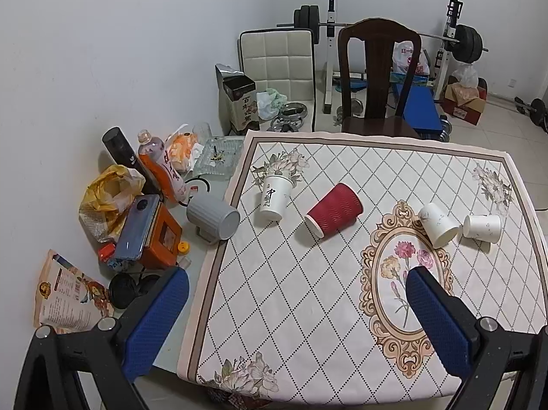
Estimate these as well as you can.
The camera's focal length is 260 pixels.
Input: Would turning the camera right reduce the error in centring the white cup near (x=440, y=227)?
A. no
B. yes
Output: B. yes
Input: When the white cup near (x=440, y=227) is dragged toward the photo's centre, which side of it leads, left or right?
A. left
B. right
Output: A. left
